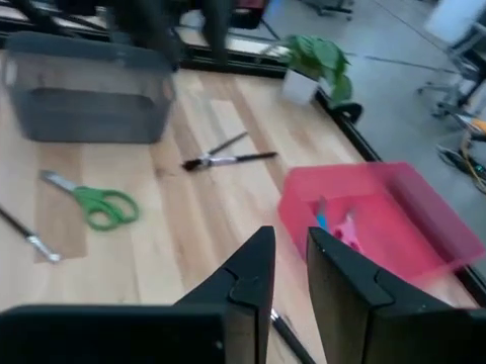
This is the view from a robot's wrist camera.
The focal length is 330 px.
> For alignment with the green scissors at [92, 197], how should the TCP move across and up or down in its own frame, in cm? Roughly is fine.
21 cm left, 9 cm down.
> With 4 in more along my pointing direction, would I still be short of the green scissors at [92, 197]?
Yes.
